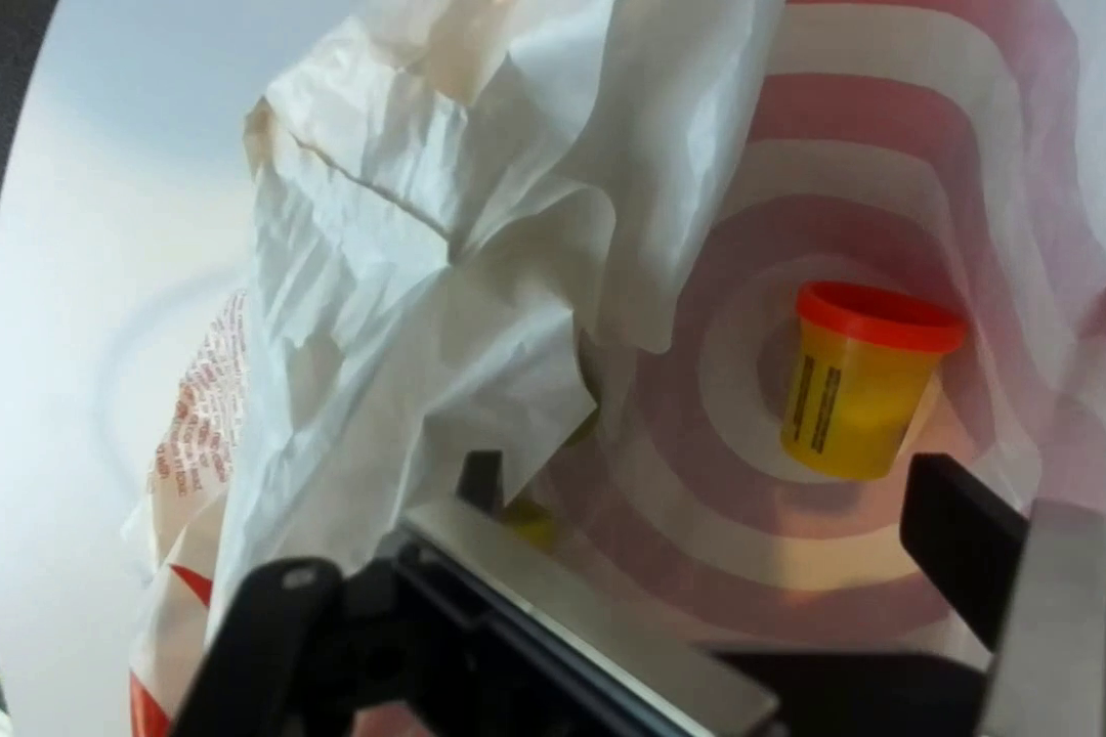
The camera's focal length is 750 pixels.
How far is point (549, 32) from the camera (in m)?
0.132
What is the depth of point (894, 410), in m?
0.232
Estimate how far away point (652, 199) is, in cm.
16.4
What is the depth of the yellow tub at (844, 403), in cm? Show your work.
Physical size ≈ 6.3 cm
Opposite edges: (857, 480), (885, 289)
Size in pixels = sqrt((885 - 857)^2 + (480 - 289)^2) = 193 px
Depth = focal length * physical size / size in pixels = 750 * 6.3 / 193 = 24.5 cm
